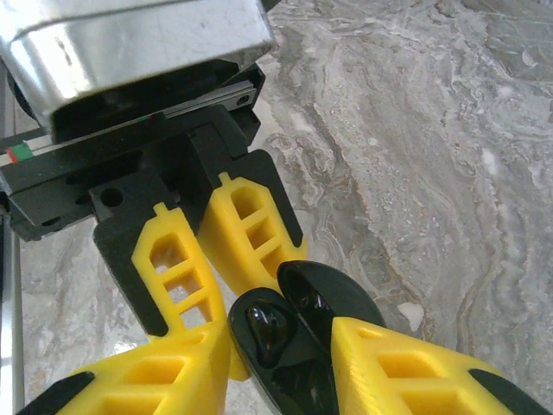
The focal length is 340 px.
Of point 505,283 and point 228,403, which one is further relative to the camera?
point 505,283

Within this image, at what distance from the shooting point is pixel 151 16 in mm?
71

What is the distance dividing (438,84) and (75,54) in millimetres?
419

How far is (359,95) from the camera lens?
1.300ft

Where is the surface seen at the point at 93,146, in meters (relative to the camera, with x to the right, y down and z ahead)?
(-0.058, -0.019, 0.106)

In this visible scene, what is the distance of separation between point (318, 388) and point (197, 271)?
0.051 metres

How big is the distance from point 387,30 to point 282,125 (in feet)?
0.738

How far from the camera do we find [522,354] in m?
0.241

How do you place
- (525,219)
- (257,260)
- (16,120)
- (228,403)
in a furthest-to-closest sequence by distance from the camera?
1. (16,120)
2. (525,219)
3. (228,403)
4. (257,260)

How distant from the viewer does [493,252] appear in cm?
28.2

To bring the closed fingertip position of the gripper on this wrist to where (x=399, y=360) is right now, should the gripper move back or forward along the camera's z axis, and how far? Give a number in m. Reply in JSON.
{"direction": "back", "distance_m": 0.022}

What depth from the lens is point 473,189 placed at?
1.038 ft

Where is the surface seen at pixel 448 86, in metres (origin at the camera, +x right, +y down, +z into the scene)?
(0.199, -0.141, 0.392)

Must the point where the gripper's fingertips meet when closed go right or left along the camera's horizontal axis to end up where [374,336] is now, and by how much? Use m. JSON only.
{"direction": "right", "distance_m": 0.022}

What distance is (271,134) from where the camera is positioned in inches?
14.73

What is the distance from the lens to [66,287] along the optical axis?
0.975 feet

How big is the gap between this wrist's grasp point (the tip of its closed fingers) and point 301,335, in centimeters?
1.3

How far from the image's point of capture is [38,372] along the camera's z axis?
261mm

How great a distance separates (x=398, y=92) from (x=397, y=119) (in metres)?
0.044

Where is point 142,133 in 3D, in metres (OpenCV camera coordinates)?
(-0.046, -0.025, 0.114)

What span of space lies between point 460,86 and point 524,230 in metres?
0.191

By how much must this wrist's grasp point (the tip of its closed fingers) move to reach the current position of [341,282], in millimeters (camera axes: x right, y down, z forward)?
(20, -11, 19)

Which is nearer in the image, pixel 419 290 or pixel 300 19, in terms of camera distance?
pixel 419 290

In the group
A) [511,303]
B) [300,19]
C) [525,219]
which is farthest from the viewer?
[300,19]

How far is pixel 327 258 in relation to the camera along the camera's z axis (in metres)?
0.292

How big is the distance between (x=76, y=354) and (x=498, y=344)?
0.323 m

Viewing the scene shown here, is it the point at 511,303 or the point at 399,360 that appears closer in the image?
the point at 399,360
